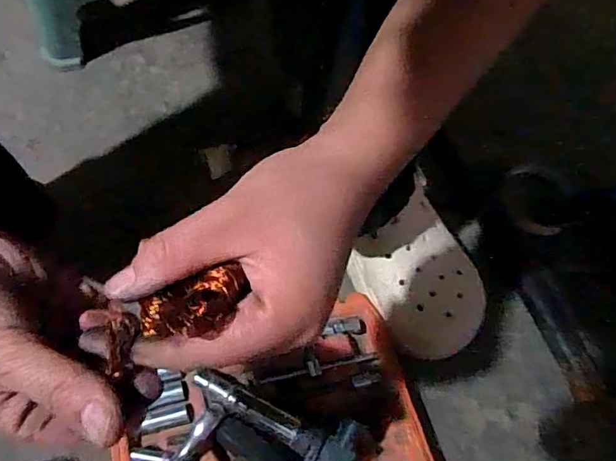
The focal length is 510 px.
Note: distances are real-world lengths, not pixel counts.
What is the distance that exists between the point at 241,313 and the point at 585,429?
39.7 centimetres

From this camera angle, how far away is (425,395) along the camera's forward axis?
471 mm

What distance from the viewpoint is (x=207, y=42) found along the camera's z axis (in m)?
0.628

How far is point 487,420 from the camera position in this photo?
466 millimetres

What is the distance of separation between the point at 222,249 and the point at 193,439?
0.250 meters

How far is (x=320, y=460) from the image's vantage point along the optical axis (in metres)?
0.386

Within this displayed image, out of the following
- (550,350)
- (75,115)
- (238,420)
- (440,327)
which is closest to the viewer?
(238,420)

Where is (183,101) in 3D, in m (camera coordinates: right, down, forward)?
(-0.149, -0.153, 0.594)

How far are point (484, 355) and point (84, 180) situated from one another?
43.8 centimetres

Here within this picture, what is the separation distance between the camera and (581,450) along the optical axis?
45.2 centimetres

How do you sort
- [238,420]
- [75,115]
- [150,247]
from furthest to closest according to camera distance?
1. [75,115]
2. [238,420]
3. [150,247]

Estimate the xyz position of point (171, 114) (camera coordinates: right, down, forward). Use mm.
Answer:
(-162, -137, 587)

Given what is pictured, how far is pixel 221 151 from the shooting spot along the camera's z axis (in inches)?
20.70

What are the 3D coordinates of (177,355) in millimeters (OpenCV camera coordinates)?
(-50, 48, 187)

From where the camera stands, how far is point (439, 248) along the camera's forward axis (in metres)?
0.476

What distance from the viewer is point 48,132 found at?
54.9cm

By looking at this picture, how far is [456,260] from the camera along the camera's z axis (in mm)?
476

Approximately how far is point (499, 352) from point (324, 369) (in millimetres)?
169

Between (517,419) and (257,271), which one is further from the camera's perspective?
(517,419)

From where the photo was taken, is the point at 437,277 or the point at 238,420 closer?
the point at 238,420

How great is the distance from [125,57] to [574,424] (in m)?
0.602

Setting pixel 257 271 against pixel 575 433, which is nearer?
pixel 257 271

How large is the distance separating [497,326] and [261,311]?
1.242ft
